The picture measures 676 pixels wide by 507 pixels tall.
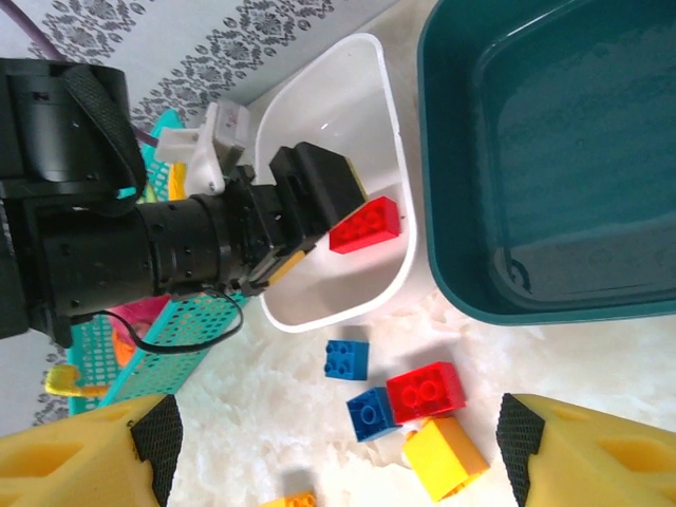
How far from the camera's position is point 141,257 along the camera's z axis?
22.0cm

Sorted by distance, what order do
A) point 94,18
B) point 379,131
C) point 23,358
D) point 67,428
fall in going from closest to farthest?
point 67,428 → point 379,131 → point 94,18 → point 23,358

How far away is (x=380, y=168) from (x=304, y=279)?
0.423 ft

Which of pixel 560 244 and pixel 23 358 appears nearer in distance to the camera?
pixel 560 244

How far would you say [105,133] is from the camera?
0.629 feet

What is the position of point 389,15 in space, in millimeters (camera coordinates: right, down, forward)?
(53, -251, 426)

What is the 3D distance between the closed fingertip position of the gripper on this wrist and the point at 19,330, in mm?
167

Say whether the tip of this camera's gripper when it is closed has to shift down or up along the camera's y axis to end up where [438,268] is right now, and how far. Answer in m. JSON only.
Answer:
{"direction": "up", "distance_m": 0.029}

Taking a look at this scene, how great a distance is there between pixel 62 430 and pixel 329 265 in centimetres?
33.5

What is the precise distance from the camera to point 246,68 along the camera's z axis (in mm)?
525

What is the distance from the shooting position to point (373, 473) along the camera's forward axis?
0.324 meters

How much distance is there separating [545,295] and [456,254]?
0.205 feet

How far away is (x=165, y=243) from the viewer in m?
0.227

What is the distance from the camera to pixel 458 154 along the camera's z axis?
300 millimetres

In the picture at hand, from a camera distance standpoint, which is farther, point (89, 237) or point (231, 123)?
point (231, 123)

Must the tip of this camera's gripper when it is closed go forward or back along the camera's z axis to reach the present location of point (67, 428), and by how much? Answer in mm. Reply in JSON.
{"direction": "back", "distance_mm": 21}

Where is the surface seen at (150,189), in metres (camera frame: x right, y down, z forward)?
(-0.248, -0.091, 0.547)

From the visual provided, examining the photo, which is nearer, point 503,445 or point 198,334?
point 503,445

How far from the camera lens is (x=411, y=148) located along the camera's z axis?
307 mm

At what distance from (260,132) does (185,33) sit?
0.553ft

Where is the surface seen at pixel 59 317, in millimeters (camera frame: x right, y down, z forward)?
(-135, 29, 199)

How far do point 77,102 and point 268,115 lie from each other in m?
0.256

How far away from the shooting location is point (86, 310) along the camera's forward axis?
8.22 inches

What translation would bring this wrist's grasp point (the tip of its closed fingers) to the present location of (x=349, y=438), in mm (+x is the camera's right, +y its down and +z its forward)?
(8, 116, 254)

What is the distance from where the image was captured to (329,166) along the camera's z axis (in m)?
0.261

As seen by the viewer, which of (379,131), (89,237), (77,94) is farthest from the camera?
(379,131)

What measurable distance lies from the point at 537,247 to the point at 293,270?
8.71 inches
